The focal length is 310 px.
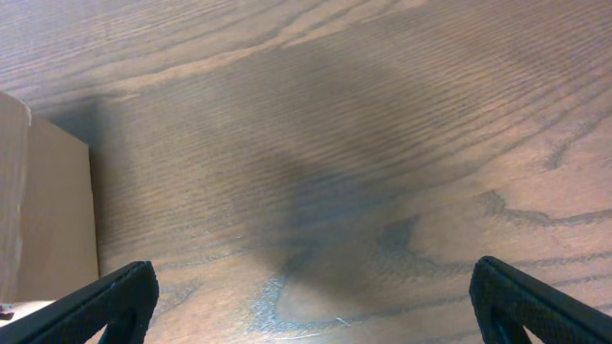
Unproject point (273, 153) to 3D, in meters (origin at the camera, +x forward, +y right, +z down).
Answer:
(0.246, -0.023, -0.014)

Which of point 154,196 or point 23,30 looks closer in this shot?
point 154,196

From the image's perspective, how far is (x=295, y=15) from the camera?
30.1cm

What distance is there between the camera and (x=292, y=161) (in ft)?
0.79

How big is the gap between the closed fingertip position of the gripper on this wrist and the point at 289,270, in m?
0.12

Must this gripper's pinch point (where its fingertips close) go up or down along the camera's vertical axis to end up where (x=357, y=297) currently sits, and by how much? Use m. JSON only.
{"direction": "down", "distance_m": 0.048}

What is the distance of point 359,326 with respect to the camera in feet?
0.64

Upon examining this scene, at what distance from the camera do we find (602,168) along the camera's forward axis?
212mm

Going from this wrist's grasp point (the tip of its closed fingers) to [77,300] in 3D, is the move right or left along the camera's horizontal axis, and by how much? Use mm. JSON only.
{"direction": "left", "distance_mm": 49}

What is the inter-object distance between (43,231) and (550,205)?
1.079 feet

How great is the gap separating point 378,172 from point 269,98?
112 mm

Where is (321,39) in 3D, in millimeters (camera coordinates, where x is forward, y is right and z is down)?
(285, 17, -121)

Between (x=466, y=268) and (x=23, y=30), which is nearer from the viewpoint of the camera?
(x=466, y=268)

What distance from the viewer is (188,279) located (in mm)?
217

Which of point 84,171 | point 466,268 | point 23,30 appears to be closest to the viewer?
point 466,268

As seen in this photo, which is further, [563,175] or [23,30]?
[23,30]

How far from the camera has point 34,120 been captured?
21.4 cm

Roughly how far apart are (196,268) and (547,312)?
0.20 metres

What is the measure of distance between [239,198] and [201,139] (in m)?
0.06

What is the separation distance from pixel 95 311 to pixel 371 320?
0.546ft

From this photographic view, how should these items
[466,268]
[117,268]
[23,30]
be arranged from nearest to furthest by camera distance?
[466,268] < [117,268] < [23,30]

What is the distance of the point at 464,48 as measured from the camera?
26.3 centimetres

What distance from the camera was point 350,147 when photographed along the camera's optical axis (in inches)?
9.46

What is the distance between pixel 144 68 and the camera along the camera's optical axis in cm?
29.7

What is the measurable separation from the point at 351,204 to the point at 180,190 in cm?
13.3

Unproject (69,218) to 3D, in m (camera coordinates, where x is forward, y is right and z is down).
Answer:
(0.216, -0.165, 0.034)

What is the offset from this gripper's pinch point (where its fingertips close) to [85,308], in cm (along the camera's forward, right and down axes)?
(-2.8, -4.7, -0.5)
